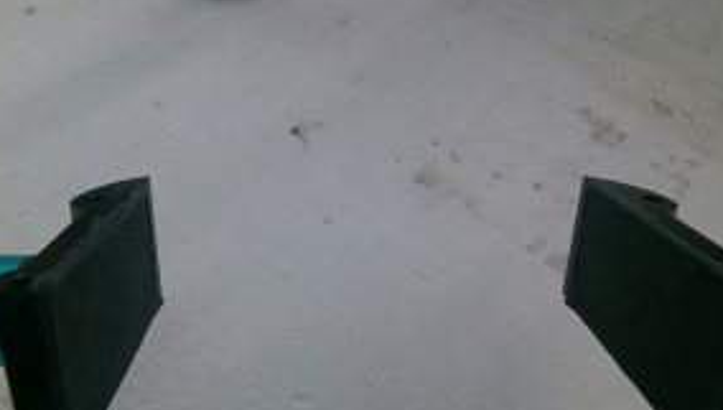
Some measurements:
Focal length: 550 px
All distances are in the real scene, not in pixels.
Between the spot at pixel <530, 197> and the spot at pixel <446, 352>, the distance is 6.8 cm.
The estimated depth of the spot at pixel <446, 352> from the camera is 15.5 cm.
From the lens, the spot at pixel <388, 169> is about 19.7 cm away.
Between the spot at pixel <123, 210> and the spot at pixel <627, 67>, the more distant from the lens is the spot at pixel <627, 67>.
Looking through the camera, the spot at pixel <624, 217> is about 9.4 cm away.
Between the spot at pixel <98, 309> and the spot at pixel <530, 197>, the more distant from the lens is the spot at pixel <530, 197>.
